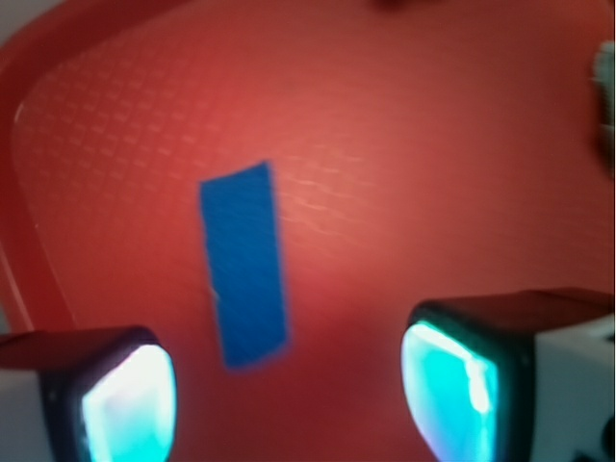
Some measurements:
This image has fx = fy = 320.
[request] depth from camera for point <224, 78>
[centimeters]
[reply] roughly 13.6 centimeters
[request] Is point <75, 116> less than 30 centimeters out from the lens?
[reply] yep
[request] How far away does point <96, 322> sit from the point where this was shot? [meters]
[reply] roughly 0.128 meters
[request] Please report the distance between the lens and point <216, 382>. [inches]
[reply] roughly 5.0 inches
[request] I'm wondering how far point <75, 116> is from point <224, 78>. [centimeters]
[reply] roughly 6.8 centimeters
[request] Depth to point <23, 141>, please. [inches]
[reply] roughly 5.2 inches
